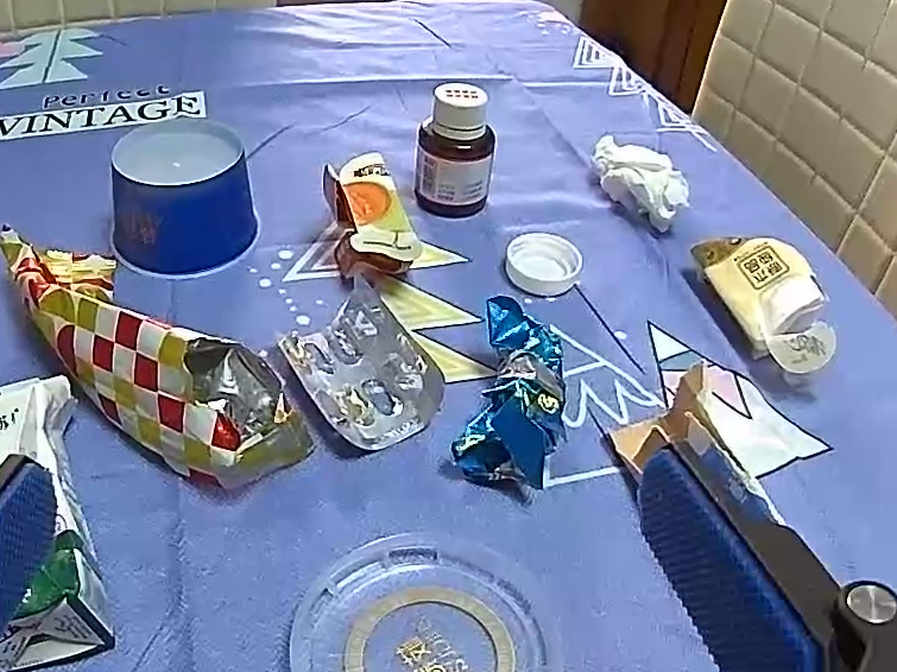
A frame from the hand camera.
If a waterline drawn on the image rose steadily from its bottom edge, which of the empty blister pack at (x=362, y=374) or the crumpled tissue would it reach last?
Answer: the crumpled tissue
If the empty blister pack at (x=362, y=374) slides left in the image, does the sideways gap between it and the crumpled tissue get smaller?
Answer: no
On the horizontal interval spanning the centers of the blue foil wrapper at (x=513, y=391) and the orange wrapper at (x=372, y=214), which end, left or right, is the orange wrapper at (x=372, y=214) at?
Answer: left
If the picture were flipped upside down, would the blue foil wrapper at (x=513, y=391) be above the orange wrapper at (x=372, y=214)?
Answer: yes
